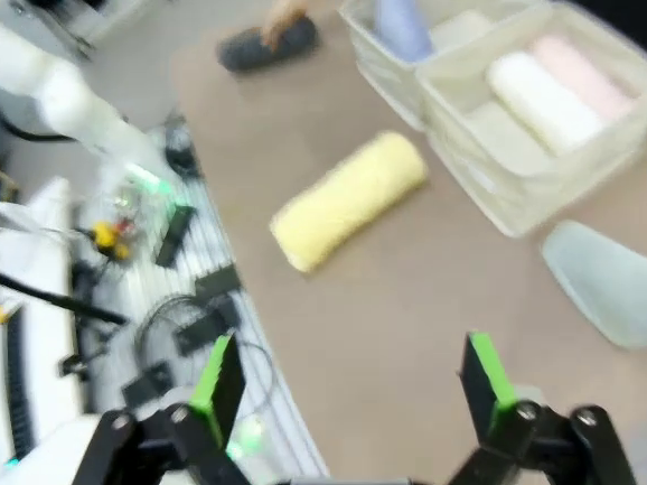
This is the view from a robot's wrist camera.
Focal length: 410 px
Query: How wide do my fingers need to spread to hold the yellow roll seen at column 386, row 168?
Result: 8.4 cm
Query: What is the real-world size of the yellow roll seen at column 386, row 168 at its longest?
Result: 22.0 cm
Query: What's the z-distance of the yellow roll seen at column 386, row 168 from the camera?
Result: 52.3 cm
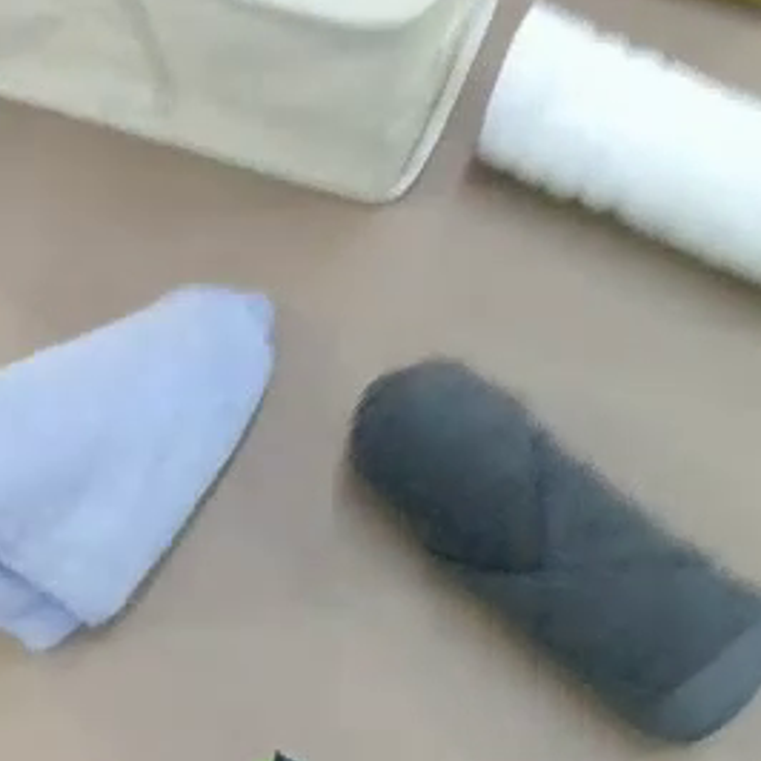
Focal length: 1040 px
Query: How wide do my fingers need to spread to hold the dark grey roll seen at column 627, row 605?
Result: 7.0 cm
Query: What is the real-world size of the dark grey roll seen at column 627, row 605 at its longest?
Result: 20.8 cm
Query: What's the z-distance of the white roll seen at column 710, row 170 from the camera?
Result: 48.9 cm
